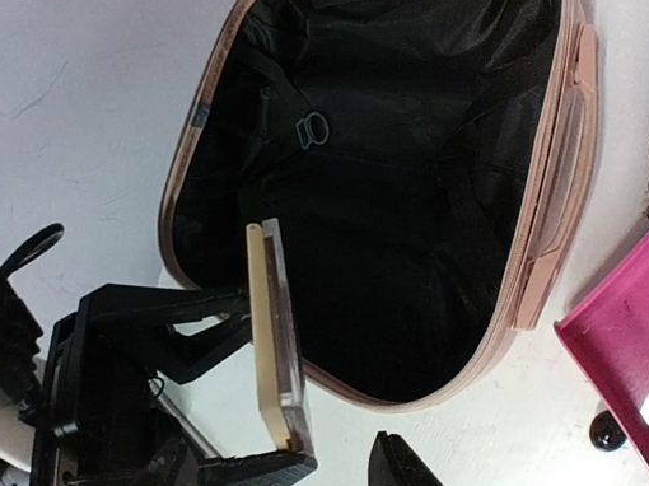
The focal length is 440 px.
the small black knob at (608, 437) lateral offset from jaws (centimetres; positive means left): -22
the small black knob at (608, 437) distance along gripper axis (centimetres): 7
